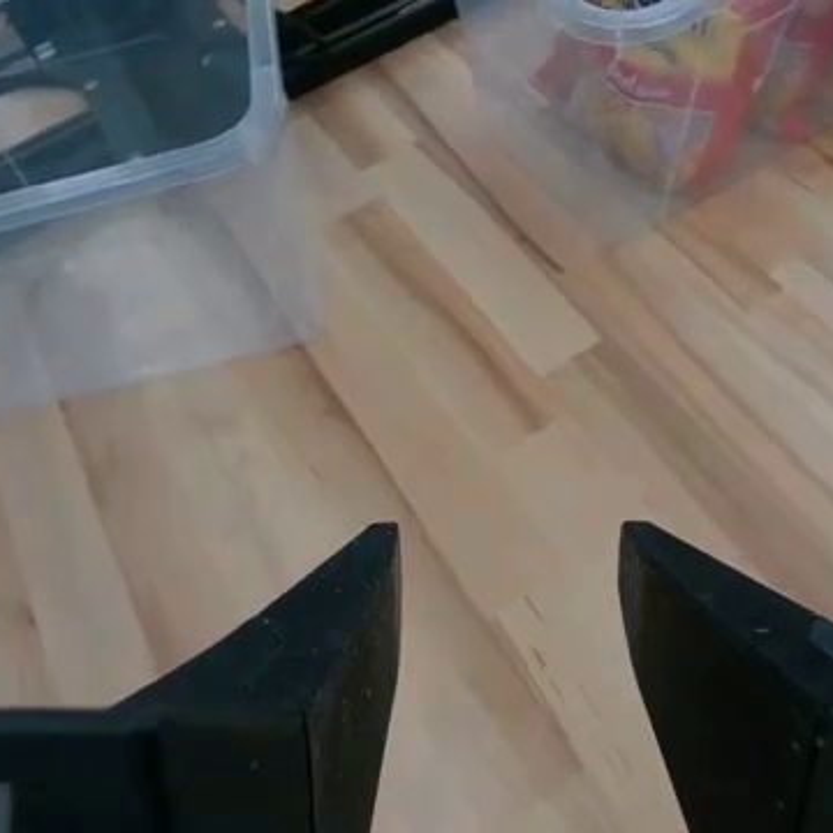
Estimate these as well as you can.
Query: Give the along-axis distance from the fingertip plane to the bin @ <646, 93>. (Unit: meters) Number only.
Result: 0.284
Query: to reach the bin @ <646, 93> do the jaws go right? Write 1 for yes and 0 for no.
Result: 1
